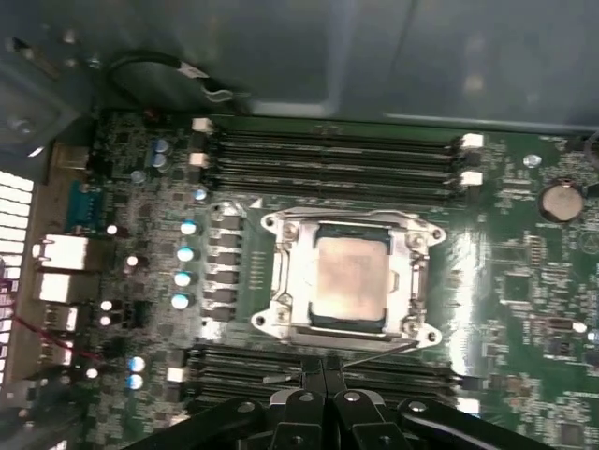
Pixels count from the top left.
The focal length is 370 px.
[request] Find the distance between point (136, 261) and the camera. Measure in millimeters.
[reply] About 204 millimeters.
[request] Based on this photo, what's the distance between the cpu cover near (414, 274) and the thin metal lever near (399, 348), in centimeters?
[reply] About 4.1 centimeters.
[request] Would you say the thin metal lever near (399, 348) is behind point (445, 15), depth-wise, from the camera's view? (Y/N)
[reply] Y.
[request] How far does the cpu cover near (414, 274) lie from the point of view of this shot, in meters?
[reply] About 0.200 meters.
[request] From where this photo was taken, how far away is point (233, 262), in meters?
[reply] About 0.206 meters.
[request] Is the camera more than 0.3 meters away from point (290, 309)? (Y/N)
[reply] N.
